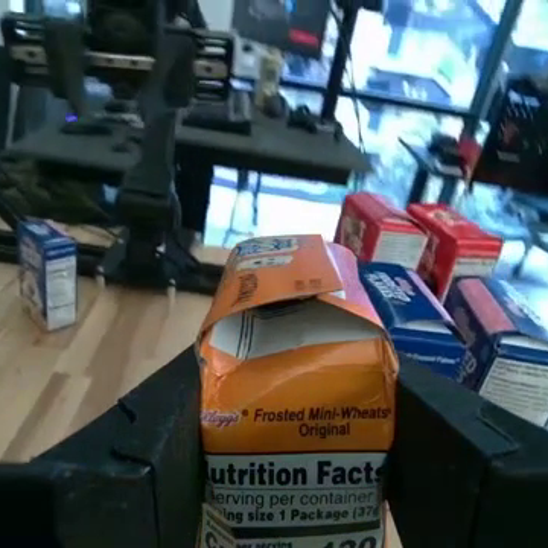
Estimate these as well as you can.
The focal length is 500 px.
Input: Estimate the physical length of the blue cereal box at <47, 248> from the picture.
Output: 13.2 centimetres
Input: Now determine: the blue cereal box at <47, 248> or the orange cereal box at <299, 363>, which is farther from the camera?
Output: the blue cereal box
